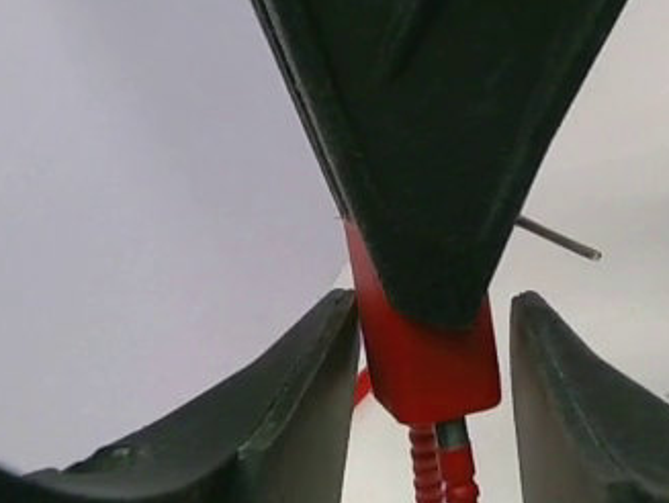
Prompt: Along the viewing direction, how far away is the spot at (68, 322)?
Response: I'd say 24.2 inches.

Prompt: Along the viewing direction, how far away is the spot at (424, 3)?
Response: I'd say 3.7 inches.

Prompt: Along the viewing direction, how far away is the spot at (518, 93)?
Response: I'd say 3.9 inches.

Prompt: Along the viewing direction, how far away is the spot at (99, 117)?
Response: I'd say 24.6 inches.

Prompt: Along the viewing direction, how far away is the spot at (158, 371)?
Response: I'd say 25.3 inches.

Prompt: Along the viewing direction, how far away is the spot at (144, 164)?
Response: I'd say 25.2 inches.

